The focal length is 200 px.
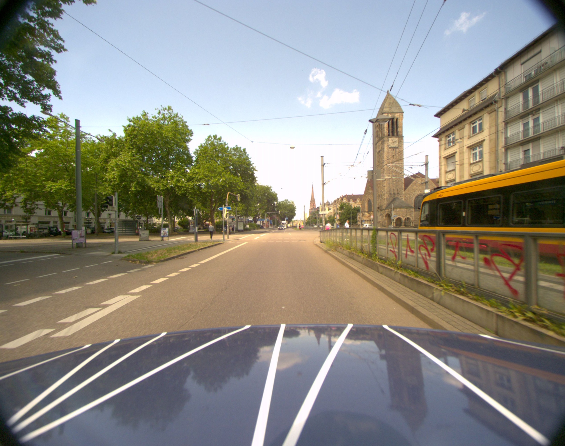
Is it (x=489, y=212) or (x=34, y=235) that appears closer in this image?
(x=489, y=212)

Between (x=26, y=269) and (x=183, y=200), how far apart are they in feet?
107

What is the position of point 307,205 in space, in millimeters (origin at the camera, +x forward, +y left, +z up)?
(60090, -7362, 5848)

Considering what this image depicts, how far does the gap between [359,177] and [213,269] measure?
16397 mm

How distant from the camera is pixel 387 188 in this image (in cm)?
7032

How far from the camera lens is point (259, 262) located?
8866 millimetres

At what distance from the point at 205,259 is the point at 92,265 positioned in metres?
4.68

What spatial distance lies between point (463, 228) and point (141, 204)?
44.9 m

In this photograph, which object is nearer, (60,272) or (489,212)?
(60,272)

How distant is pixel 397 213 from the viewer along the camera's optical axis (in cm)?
6494

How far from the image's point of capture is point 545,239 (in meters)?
6.38

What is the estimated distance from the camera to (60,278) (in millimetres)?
6632

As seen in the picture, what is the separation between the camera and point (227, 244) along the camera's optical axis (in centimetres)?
1656

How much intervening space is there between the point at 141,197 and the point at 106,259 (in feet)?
109

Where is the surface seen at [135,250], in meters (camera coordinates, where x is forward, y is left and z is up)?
(13.42, 10.04, -1.68)

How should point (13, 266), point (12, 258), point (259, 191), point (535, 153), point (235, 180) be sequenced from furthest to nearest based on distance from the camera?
point (259, 191) > point (235, 180) > point (535, 153) > point (12, 258) > point (13, 266)

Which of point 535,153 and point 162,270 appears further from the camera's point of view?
point 535,153

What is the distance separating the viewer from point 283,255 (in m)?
10.6

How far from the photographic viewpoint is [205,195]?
1527 inches

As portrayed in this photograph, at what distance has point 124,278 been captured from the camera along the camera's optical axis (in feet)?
21.6

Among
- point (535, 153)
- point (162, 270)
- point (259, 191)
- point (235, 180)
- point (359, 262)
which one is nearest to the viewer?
point (359, 262)

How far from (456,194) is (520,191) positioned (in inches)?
108

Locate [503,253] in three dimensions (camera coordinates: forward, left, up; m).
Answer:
(2.34, -2.59, -0.33)
